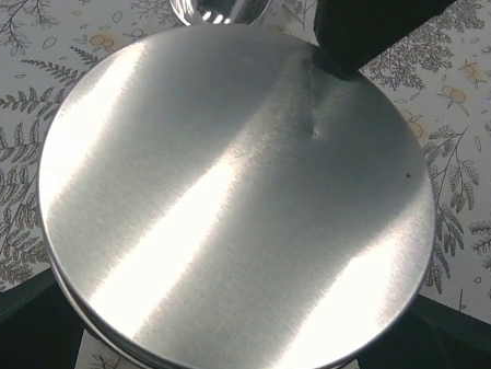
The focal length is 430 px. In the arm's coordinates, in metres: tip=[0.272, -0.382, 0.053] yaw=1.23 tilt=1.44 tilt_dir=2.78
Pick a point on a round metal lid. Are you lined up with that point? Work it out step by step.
Round metal lid: pixel (238, 199)
Spot straight below the gripper: (214, 266)
Error right in the image ≈ -0.003 m
Error up in the image ≈ -0.017 m (measured parallel to the ground, though from here the point appears above the landing spot)
Image right, in the arm's axes = (cos(yaw), sin(yaw)) = (cos(1.23), sin(1.23)) = (0.334, 0.942)
Image up, in the arm's axes = (-sin(yaw), cos(yaw)) = (-0.942, 0.334)
Move = error right · image right + error up · image up = -0.003 · (0.334, 0.942) + (-0.017) · (-0.942, 0.334) = (0.015, -0.009) m
New position = tip + move = (0.272, -0.382) + (0.015, -0.009) = (0.287, -0.391) m
Distance to move = √(0.015² + (-0.009)²) = 0.017 m
Lined up (within 0.02 m)? 0.017 < 0.02, so yes
